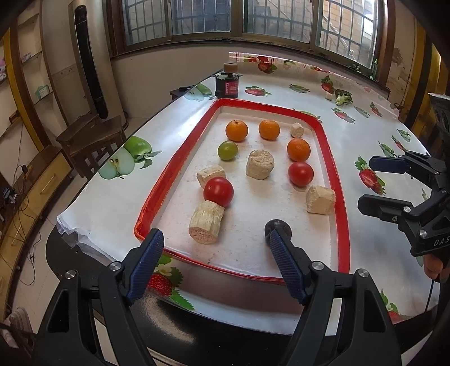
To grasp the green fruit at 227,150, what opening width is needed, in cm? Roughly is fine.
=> 3cm
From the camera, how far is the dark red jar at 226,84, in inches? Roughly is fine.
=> 14in
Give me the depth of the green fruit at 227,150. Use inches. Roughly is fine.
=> 9in
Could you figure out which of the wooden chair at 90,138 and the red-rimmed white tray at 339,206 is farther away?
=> the wooden chair
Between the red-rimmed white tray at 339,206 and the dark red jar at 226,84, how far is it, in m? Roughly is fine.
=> 0.35m
